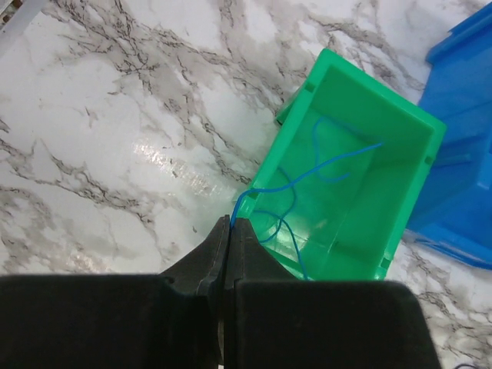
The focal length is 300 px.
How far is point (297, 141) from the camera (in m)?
0.296
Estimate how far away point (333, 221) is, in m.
0.298
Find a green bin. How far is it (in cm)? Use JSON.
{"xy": [421, 134], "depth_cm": 24.8}
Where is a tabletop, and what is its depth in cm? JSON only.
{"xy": [115, 115], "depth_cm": 26.8}
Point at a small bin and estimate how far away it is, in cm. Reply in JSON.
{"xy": [407, 193], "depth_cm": 23.0}
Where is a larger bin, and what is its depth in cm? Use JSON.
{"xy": [462, 154], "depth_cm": 22.5}
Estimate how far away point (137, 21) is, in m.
0.277
